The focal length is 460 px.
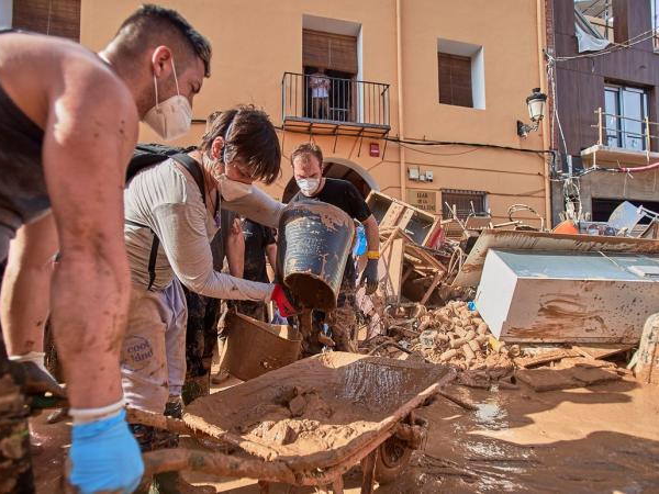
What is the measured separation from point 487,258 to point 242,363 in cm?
356

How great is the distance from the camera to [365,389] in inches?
105

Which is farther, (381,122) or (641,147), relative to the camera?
(641,147)

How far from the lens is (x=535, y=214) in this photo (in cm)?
1125

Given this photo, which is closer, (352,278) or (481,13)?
(352,278)

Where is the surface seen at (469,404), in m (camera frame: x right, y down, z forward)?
(1.20, 1.35, 4.00)

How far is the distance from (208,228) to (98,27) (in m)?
8.59

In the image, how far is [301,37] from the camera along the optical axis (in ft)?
32.8

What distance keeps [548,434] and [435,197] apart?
302 inches

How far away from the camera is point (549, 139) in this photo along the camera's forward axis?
11.7 meters

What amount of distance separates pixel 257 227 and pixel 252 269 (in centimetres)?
37

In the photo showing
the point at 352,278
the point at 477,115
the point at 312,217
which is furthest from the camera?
the point at 477,115

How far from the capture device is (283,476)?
1.46m

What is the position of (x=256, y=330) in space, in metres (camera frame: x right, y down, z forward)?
(-0.43, 0.50, 2.75)

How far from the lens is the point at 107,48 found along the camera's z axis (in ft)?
4.15

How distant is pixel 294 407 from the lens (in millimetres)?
2248

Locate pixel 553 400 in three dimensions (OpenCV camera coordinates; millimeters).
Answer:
(2015, 1383, 4211)

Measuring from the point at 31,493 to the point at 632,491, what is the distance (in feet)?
9.39

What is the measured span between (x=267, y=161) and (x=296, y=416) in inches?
47.8

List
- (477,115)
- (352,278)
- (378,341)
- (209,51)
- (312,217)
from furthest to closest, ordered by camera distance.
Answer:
1. (477,115)
2. (378,341)
3. (352,278)
4. (312,217)
5. (209,51)

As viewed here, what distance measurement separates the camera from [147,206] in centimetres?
197

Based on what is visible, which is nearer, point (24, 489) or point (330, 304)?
point (24, 489)

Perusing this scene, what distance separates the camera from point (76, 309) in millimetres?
881
